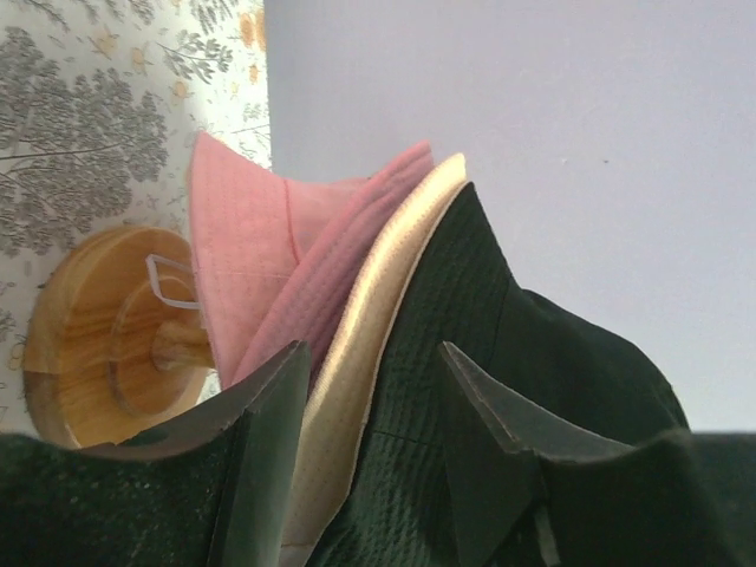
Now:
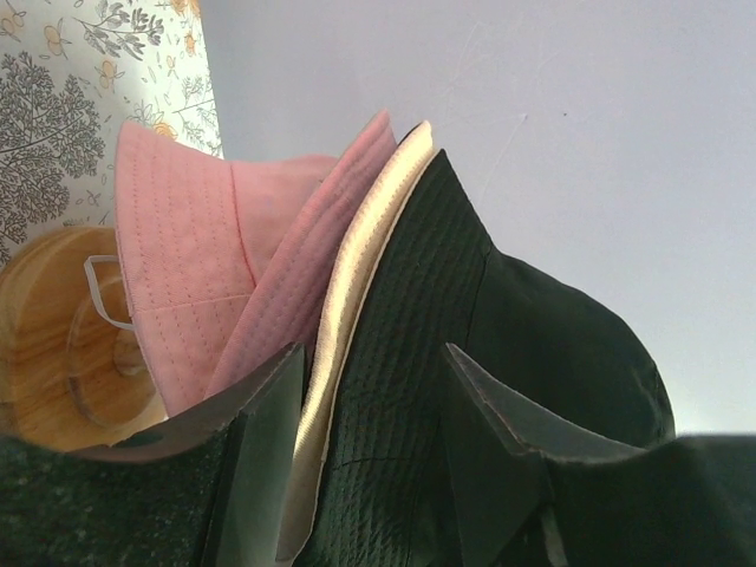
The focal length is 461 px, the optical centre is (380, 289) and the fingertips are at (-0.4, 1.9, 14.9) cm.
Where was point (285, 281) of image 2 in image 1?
[324, 264]
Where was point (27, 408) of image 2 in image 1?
[69, 382]
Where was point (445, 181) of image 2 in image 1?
[472, 211]
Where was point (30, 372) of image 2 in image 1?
[76, 349]
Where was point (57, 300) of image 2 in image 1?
[109, 288]
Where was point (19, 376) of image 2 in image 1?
[67, 351]
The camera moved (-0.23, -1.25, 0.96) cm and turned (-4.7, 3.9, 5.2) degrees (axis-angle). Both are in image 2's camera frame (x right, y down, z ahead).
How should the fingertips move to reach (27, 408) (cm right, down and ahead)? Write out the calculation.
Match in image 1: (69, 382)
Lens distortion: small
Without the rotation = (69, 382) rotated by (4.7, -3.9, -5.2) degrees = (35, 377)
Shift in y = 377 - 408 = -31 px
Pixels from centre = 377 - 289 = 88 px
Depth = (focal length * move down - pixels from centre * move ahead) / shift = (461 * (-1.25) - 88 * 0.96) / (-31) = (-576.25 - 84.48) / (-31) = -660.73 / (-31) = 21.3 cm
Right of the camera ≈ -16.6 cm
Down from the camera ≈ 5.6 cm
Offset = (right, down, depth) - fingertips = (-16.6, 5.6, 21.3) - (-0.4, 1.9, 14.9) = (-16.2, 3.7, 6.4) cm
Between the fingers? no
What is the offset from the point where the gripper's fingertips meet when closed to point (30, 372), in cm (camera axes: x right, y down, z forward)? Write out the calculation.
Match in image 1: (76, 349)
Lens distortion: small
Without the rotation = (76, 349) rotated by (4.7, -3.9, -5.2) degrees = (38, 343)
Shift in y = 343 - 372 = -29 px
Pixels from centre = 343 - 289 = 54 px
Depth = (focal length * move down - pixels from centre * move ahead) / shift = (461 * (-1.25) - 54 * 0.96) / (-29) = (-576.25 - 51.84) / (-29) = -628.09 / (-29) = 21.7 cm
Right of the camera ≈ -16.8 cm
Down from the camera ≈ 4.0 cm
Offset = (right, down, depth) - fingertips = (-16.8, 4.0, 21.7) - (-0.4, 1.9, 14.9) = (-16.4, 2.1, 6.8) cm
Between the fingers? no
